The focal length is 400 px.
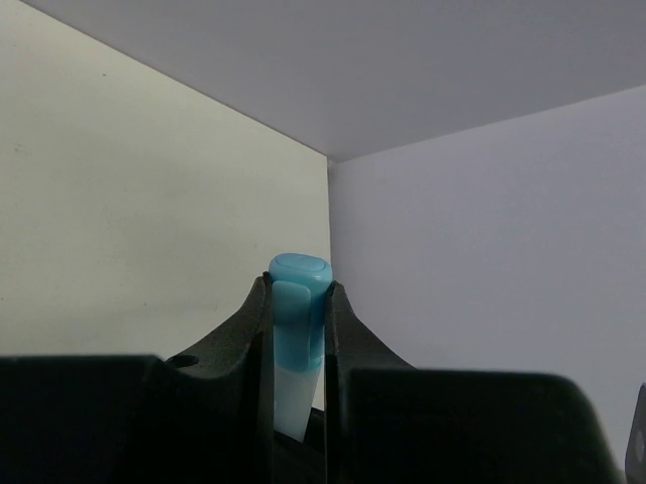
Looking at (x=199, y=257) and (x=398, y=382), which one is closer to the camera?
(x=398, y=382)

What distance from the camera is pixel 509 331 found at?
631 millimetres

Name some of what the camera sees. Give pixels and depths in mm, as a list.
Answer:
- light blue cap (300, 273): 134 mm

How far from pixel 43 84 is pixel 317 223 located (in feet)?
1.539

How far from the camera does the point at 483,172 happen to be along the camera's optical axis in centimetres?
67.4

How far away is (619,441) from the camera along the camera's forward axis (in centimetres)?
54.2

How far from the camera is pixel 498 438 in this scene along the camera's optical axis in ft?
0.099

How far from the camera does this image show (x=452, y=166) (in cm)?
70.5

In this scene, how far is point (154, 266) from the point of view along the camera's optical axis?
461mm

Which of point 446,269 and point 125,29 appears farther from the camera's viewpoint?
point 446,269

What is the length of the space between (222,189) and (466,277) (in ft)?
1.403

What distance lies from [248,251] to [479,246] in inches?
15.16

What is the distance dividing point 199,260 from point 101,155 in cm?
16.8

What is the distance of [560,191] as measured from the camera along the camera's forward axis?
0.608 metres

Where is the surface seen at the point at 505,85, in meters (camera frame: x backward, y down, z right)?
(-0.557, -0.227, 0.261)

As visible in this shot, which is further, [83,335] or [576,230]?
[576,230]

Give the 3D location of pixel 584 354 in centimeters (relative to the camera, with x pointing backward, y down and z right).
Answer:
(-57.3, 16.1, 38.6)

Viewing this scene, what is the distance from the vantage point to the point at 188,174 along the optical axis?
1.683ft
